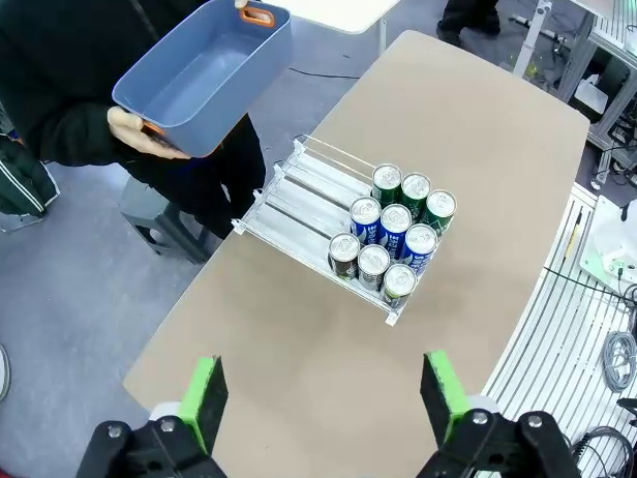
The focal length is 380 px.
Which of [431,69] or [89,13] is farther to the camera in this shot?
[431,69]

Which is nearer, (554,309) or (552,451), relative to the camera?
(552,451)

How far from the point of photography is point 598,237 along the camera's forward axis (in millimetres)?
776

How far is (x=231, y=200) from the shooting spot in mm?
1260

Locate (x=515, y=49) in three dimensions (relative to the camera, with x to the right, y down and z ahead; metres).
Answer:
(1.349, -1.313, 2.075)

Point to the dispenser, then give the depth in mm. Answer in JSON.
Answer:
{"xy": [303, 196], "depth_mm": 782}

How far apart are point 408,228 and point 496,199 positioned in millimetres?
292

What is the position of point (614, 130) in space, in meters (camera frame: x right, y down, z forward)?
(1.653, -0.613, 1.542)

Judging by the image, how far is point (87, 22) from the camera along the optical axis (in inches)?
17.69

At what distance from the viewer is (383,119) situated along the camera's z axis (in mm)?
841

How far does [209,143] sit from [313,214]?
0.985 feet

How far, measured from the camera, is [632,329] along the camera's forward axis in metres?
0.70

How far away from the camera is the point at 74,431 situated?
56.60 inches

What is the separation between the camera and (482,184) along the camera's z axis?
75.4cm

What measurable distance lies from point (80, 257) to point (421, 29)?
2.60m

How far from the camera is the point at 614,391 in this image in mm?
654

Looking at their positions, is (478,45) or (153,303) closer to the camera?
(153,303)

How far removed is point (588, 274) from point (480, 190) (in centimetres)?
39.5
